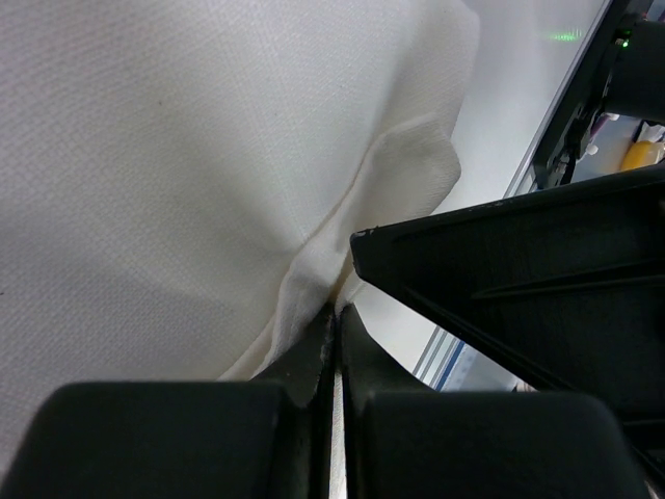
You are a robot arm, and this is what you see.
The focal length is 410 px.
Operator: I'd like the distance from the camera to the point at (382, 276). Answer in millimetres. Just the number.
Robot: 114
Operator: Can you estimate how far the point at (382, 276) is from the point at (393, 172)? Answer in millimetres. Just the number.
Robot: 47
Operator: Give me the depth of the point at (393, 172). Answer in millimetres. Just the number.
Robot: 145
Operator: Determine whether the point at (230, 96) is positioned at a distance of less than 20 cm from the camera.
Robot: Yes.
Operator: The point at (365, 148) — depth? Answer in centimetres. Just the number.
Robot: 13.3
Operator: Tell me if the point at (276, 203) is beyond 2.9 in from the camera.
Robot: Yes.
